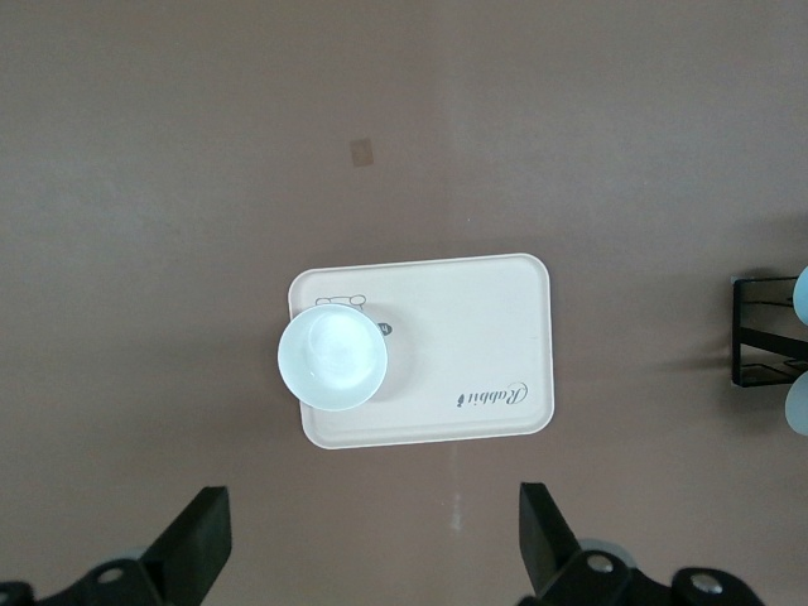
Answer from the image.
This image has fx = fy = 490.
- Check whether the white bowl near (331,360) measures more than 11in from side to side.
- no
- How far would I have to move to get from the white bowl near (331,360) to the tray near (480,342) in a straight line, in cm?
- Best guess: 17.8cm.
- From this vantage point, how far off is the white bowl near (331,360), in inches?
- Its depth is about 22.6in.
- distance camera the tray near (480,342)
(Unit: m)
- 0.586m from the camera.
